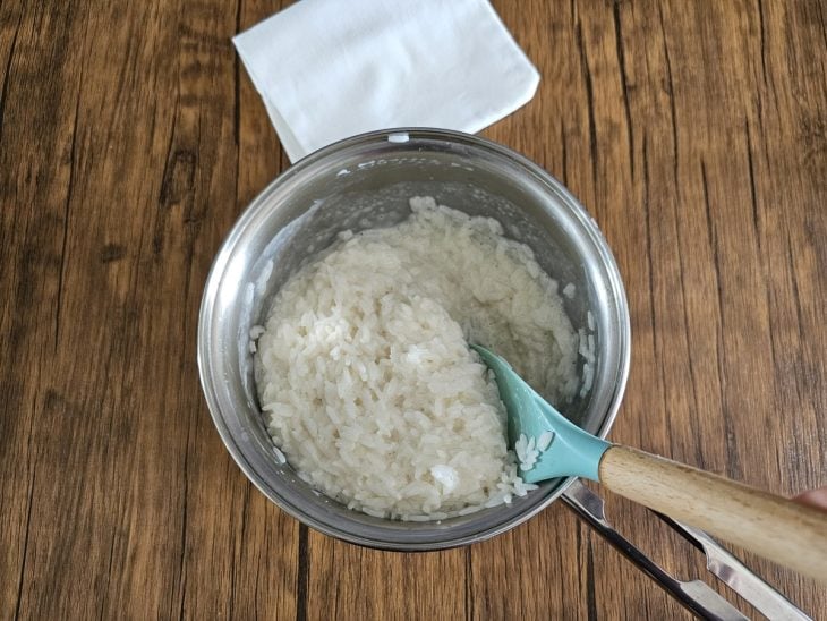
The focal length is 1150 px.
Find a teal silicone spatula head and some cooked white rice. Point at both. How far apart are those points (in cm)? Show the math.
Teal silicone spatula head: pixel (542, 430), depth ≈ 46.4 cm
Cooked white rice: pixel (411, 364), depth ≈ 49.0 cm
Offset in the image plane ≈ 5.8 cm
Depth offset = 49.0 - 46.4 = 2.6 cm
Total distance = √(offset in the image plane² + depth offset²) = √(5.8² + 2.6²) = 6.4 cm
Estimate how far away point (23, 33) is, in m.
0.58
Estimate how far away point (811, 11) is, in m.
0.58
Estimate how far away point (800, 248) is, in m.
0.55
